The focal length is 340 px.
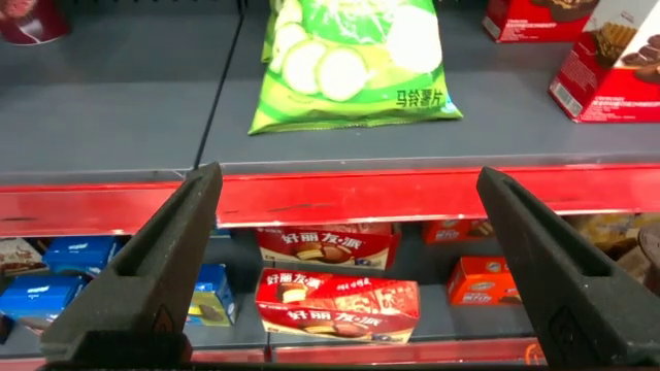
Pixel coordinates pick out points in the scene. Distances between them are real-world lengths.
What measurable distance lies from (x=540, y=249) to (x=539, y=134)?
231mm

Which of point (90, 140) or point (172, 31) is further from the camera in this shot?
point (172, 31)

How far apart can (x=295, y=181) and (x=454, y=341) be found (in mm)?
483

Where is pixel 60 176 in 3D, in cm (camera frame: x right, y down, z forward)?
(-20.0, -0.6, 25.0)

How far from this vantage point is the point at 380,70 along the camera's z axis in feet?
0.827

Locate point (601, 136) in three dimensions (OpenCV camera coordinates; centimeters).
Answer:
(22.2, -3.9, 27.1)

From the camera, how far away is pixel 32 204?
252 mm

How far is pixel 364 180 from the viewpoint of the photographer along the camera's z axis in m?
0.253

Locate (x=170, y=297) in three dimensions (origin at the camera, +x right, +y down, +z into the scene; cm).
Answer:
(-3.7, 2.7, 8.0)

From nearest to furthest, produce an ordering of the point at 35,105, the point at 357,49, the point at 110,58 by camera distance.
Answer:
the point at 357,49 → the point at 35,105 → the point at 110,58

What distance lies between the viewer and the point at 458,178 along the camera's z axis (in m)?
0.255

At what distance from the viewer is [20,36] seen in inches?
14.78

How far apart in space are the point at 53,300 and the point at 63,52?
13.51 inches

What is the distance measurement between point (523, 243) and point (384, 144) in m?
0.182

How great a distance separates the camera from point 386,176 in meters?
0.252

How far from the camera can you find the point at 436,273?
0.646 metres

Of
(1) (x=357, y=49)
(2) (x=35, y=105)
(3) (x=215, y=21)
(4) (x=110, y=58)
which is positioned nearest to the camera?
(1) (x=357, y=49)

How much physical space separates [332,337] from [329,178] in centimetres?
40.2

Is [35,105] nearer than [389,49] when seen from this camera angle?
No

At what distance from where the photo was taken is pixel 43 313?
1.567ft

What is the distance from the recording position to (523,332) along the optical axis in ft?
1.901

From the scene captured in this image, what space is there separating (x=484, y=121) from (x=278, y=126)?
0.572 ft
